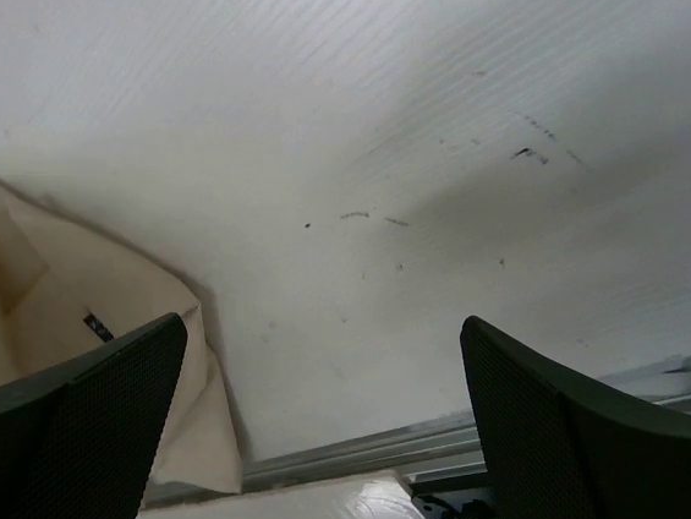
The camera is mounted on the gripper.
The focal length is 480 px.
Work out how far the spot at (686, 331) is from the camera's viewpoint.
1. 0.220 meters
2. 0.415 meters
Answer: 1. 0.220 meters
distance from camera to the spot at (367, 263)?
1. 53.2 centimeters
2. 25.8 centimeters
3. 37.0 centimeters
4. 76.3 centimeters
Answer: 2. 25.8 centimeters
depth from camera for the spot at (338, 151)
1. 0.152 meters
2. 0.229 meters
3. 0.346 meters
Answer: 2. 0.229 meters
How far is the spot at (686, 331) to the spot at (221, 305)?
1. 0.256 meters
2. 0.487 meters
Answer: 1. 0.256 meters
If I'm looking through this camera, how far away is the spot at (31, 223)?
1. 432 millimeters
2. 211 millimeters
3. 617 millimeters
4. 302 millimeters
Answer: 4. 302 millimeters
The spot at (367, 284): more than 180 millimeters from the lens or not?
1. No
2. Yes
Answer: 2. Yes
